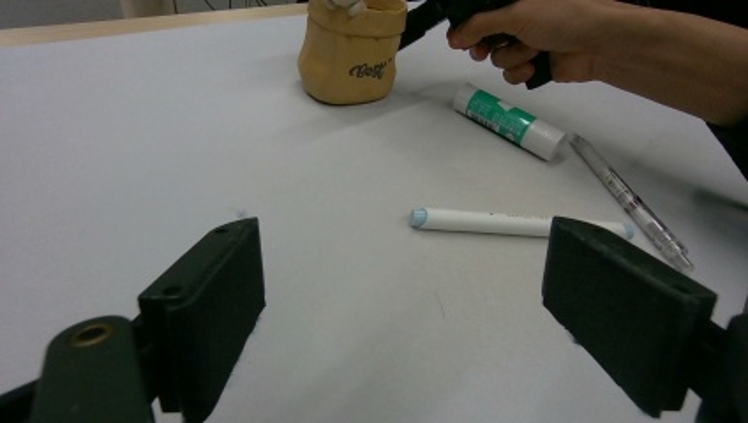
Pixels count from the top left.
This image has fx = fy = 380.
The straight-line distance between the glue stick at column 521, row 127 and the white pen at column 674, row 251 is 13 cm.
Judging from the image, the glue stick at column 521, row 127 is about 9 cm long.
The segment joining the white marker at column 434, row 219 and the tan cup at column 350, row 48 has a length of 16 cm.
